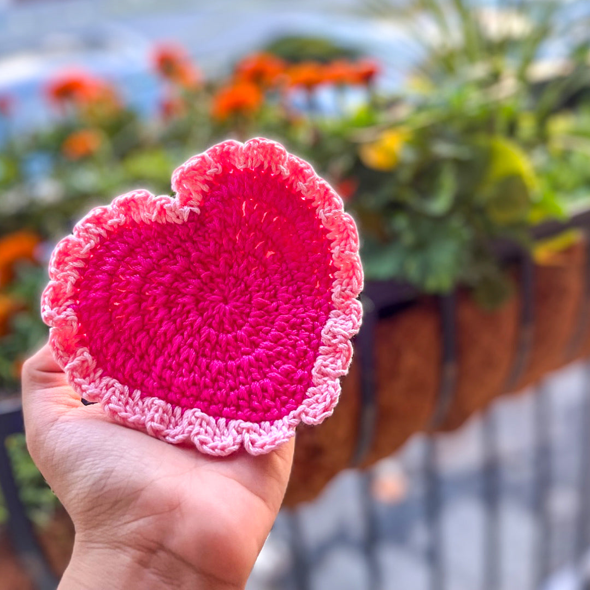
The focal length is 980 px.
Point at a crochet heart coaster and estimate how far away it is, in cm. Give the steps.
Pixel: (211, 301)
Edge pixels: (67, 375), (355, 228)
Size in the image = √((355 − 67)² + (375 − 228)²) = 323 px
Real size ≈ 11.3 cm
Depth = focal length × real size ÷ size in the image = 980 × 11.3 ÷ 323 = 34.3 cm
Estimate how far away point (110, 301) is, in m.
0.34
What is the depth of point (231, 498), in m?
0.32
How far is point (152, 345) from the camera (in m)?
0.35
